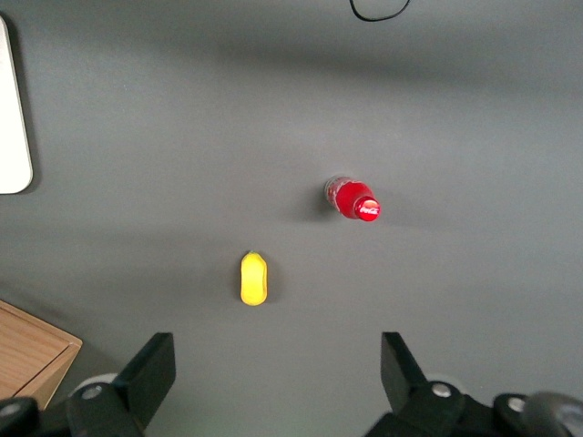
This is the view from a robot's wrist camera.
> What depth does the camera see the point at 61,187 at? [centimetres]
57.2 centimetres
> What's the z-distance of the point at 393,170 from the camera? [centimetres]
60.1 centimetres
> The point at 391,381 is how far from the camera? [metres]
0.127 metres
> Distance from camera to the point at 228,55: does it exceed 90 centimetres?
no
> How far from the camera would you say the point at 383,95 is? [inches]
22.8 inches
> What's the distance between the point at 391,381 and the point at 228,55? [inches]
21.1 inches
